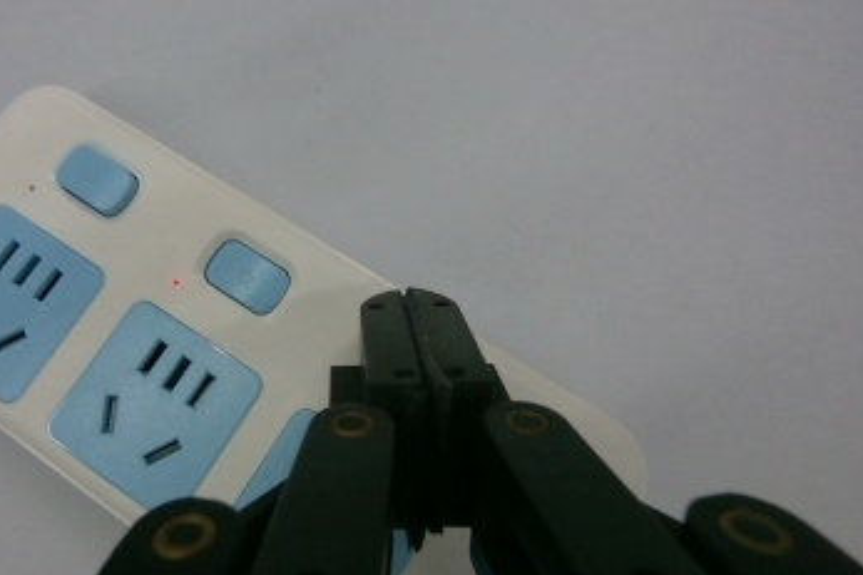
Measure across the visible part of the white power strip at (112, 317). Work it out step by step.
Physical size: about 6.9 cm
Edge pixels: (27, 448), (205, 175)
Apparent size = sqrt((205 - 27)^2 + (448 - 175)^2) = 326 px
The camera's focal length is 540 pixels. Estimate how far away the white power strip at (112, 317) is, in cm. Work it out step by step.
Distance = focal length * physical size / apparent size = 540 * 6.9 / 326 = 11.4 cm
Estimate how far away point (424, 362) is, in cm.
8.3
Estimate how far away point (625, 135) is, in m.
0.15
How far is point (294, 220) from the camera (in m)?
0.15
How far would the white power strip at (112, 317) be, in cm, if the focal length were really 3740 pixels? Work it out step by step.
Distance = focal length * physical size / apparent size = 3740 * 6.9 / 326 = 79.2 cm
